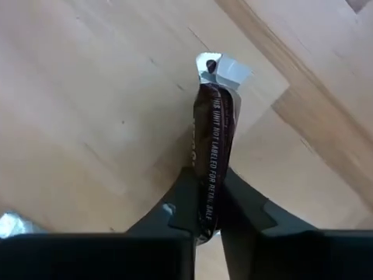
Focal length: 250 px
The dark-wrapped candy bar at pixel (210, 147) is how far from pixel (185, 122)?

Approximately 2.2 centimetres

What depth does the camera see the dark-wrapped candy bar at pixel (210, 147) at?

Approximately 8.8 centimetres

Which sits in front relative to the camera, pixel (256, 229) or pixel (99, 83)?

Pixel (256, 229)

What's the range from the camera to pixel (123, 79)?

Approximately 10.1 centimetres

Looking at this photo, is pixel (16, 267) or pixel (185, 122) farther from where the picture was taken?

Pixel (185, 122)

Along the viewing direction, how far away is pixel (207, 135)?

Approximately 8.8 centimetres

depth of pixel (368, 191)

Approximately 12.1 centimetres

